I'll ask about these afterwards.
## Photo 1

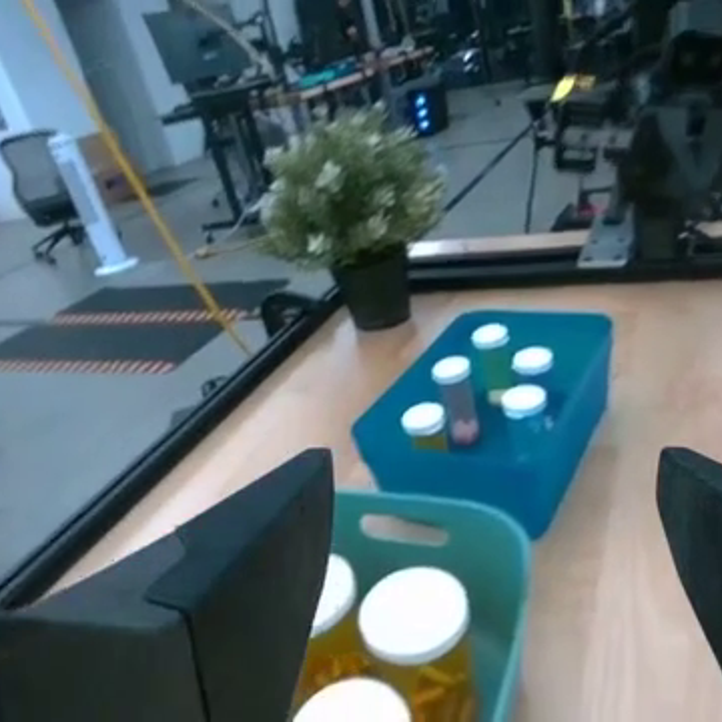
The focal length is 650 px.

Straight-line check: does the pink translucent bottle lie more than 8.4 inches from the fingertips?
Yes
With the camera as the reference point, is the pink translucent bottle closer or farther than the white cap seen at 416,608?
Farther
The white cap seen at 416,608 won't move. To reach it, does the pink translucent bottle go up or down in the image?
Down
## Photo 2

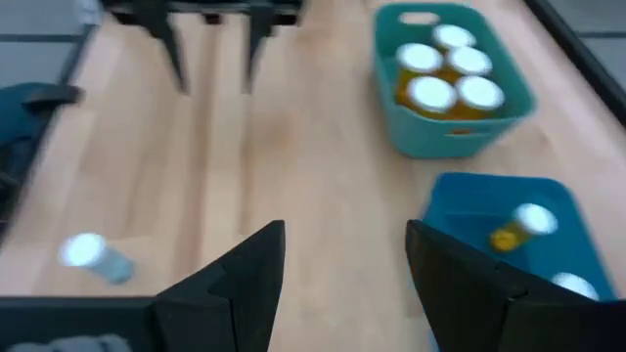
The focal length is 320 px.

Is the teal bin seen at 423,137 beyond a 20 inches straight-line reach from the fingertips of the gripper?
No
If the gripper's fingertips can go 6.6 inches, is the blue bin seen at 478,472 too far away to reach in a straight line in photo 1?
Yes
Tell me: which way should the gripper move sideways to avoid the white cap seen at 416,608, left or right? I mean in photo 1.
Right
